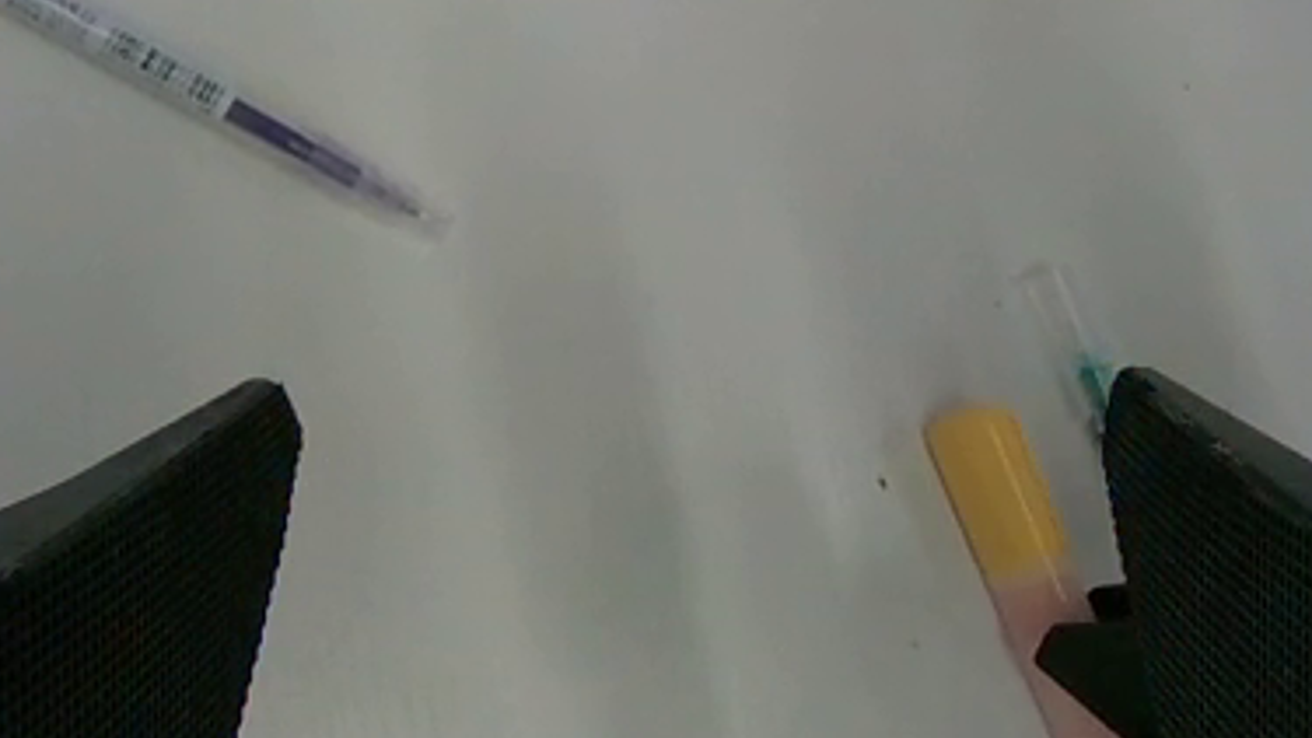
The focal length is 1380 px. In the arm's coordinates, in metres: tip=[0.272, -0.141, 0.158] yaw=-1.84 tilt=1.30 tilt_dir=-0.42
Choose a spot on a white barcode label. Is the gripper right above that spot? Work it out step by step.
White barcode label: at (61, 15)
Spot straight below the gripper: (323, 575)
Error right in the picture ≈ -0.066 m
Error up in the picture ≈ 0.102 m
Picture right, in the arm's axes = (cos(yaw), sin(yaw)) = (cos(-1.84), sin(-1.84)) = (-0.266, -0.964)
Picture up, in the arm's axes = (-sin(yaw), cos(yaw)) = (0.964, -0.266)
Move = error right × picture right + error up × picture up = -0.066 × (-0.266, -0.964) + 0.102 × (0.964, -0.266) = (0.116, 0.036) m
Target = tip + move = (0.272, -0.141) + (0.116, 0.036) = (0.388, -0.105) m
Length of the move = √(0.116² + 0.036²) = 0.121 m
Lined up (within 0.02 m)? 0.121 ≥ 0.02, so no
